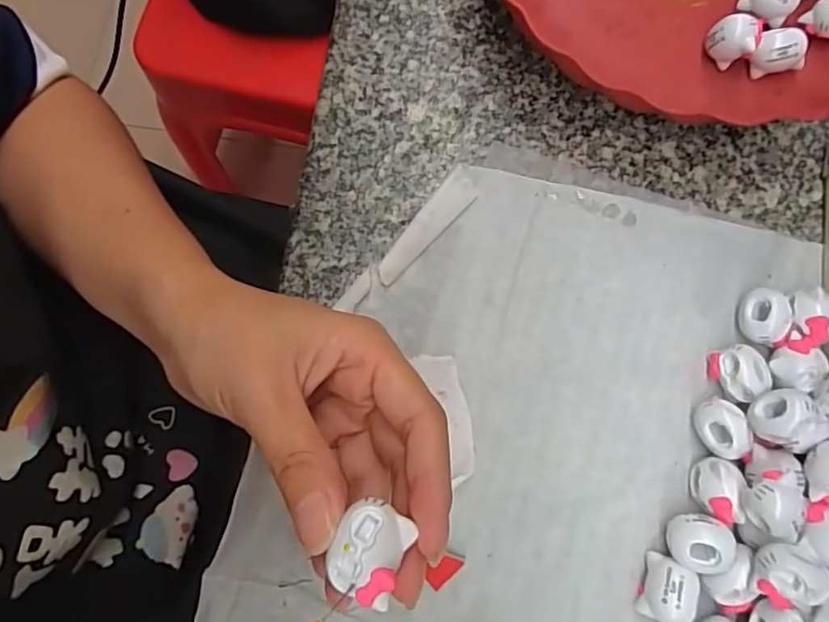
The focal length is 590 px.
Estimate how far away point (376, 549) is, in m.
0.159
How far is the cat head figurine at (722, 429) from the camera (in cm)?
25.9
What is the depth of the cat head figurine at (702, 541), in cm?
24.6
